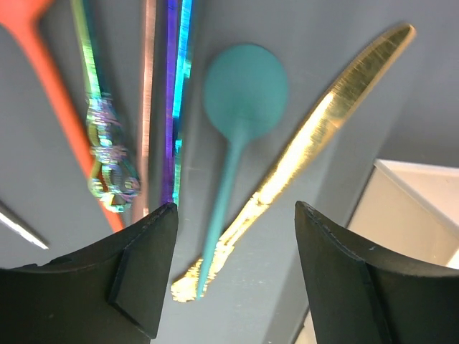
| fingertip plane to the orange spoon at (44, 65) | 3 cm. |
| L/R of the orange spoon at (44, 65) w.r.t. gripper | Left. |
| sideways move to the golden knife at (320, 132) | Right by 5 cm. |
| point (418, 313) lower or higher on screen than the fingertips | Lower. |
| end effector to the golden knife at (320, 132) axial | 4 cm. |
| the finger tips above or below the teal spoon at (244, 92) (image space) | Below. |
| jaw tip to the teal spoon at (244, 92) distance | 6 cm. |
